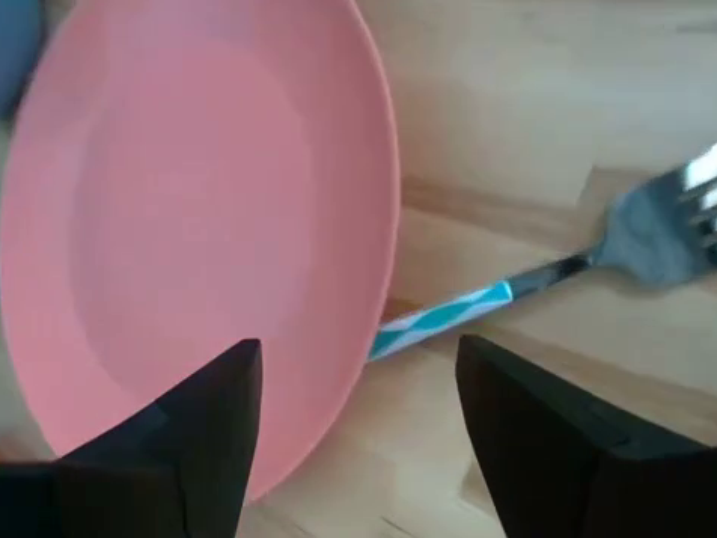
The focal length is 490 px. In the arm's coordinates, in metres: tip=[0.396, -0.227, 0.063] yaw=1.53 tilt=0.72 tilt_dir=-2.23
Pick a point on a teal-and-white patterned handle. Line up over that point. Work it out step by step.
Teal-and-white patterned handle: pixel (451, 312)
Where the gripper would land: (461, 332)
Gap right in the image ≈ 0.000 m
Gap up in the image ≈ 0.007 m
Image right, in the arm's axes = (cos(yaw), sin(yaw)) = (cos(1.53), sin(1.53)) = (0.041, 0.999)
Image up, in the arm's axes = (-sin(yaw), cos(yaw)) = (-0.999, 0.041)
Move = gap right × image right + gap up × image up = 0.000 × (0.041, 0.999) + 0.007 × (-0.999, 0.041) = (-0.007, 0.000) m
New position = tip + move = (0.396, -0.227) + (-0.007, 0.000) = (0.389, -0.227) m
Distance to move = √((-0.007)² + 0.000²) = 0.007 m
Lined up before the move (within 0.02 m)? 0.007 < 0.02, so yes
